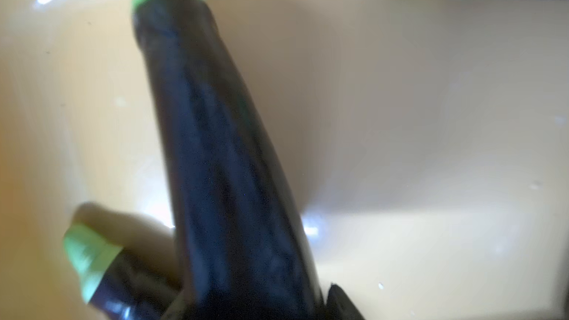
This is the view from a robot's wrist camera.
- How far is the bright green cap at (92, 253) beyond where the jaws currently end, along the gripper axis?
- 2.1cm
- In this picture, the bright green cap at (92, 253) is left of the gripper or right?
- left
